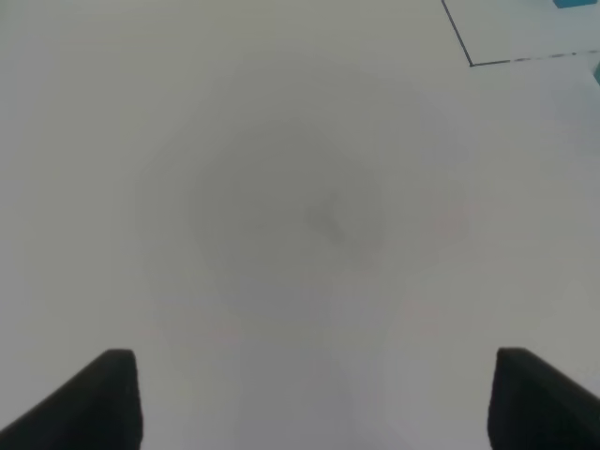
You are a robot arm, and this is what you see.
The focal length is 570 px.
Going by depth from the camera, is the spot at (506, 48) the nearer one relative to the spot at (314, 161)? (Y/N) N
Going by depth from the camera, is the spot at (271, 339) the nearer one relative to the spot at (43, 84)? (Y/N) Y
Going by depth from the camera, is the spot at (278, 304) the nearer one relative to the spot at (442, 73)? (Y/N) Y
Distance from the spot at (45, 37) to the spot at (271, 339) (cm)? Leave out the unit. 37.3
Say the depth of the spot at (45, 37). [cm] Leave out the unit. 53.7
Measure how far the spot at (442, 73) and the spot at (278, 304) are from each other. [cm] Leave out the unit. 27.5
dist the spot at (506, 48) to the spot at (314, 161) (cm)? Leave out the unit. 23.1
